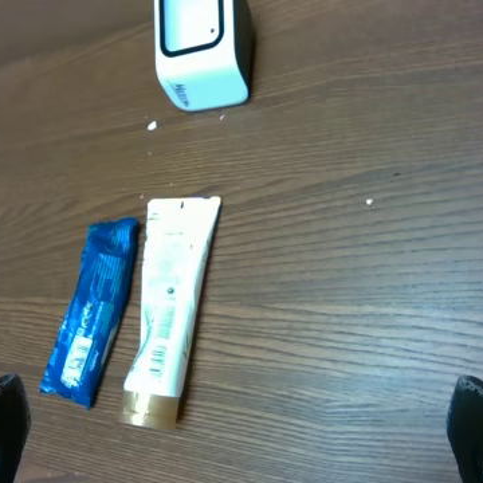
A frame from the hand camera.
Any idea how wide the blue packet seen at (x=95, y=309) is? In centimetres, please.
about 4.9 cm

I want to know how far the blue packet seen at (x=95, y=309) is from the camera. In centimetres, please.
about 41.1 cm

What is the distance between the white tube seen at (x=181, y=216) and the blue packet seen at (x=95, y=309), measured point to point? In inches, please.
about 4.7 in

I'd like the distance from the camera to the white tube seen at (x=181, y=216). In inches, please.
about 16.8 in

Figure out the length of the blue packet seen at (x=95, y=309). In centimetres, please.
about 18.2 cm

